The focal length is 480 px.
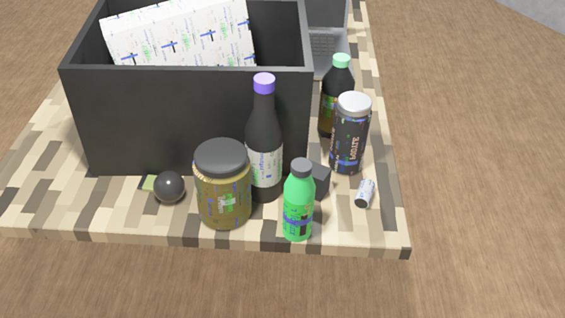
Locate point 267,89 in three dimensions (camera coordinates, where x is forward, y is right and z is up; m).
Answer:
(0.677, -0.021, 0.098)

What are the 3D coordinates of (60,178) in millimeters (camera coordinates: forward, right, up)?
(843, -391, -35)

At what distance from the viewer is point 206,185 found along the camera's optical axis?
699mm

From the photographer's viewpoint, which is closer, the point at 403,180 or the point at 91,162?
the point at 91,162

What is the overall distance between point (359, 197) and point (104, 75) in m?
0.44

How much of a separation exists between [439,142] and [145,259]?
1.51m

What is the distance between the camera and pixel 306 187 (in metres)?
0.68

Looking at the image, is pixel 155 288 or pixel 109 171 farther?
pixel 155 288

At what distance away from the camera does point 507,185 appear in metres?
2.20

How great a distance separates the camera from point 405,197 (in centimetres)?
212.1

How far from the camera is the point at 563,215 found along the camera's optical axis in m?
2.07

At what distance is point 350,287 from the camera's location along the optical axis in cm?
177.3

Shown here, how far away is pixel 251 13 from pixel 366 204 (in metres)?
0.42

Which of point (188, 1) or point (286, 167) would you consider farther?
point (286, 167)

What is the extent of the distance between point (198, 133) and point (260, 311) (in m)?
1.07

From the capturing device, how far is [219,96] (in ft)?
2.44

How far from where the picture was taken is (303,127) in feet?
2.59
